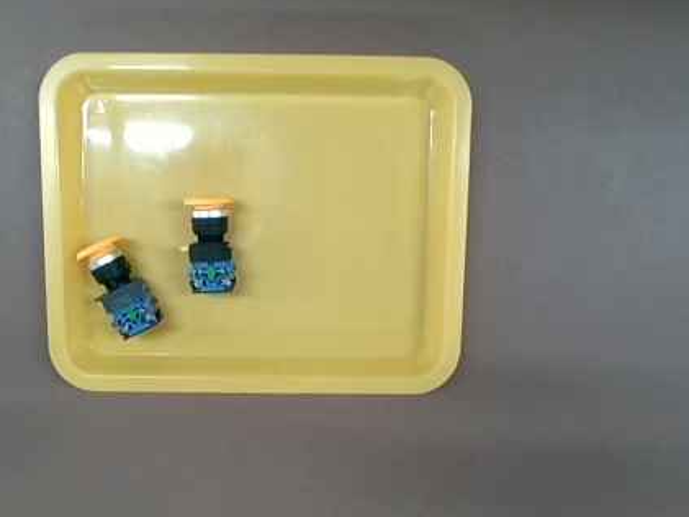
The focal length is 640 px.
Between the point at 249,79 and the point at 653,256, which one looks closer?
the point at 249,79

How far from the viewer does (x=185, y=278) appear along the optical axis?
1.719ft

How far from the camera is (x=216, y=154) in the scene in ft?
1.711

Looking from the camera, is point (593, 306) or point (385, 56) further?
point (593, 306)

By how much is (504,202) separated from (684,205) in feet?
0.501

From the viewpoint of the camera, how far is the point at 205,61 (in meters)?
0.497

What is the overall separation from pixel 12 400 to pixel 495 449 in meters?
0.423

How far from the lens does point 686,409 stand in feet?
1.870

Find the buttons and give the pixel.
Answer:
(125, 290)

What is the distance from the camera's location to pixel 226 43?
518mm

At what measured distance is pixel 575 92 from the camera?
546mm

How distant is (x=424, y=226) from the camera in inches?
21.34

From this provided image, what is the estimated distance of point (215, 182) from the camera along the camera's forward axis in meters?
0.522

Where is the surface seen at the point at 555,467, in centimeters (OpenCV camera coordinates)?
(18.6, 18.5, 56.2)

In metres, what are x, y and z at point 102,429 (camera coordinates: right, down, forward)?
(-0.210, 0.148, 0.523)

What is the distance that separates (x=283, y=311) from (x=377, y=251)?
94 mm

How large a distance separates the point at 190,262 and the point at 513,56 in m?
0.309
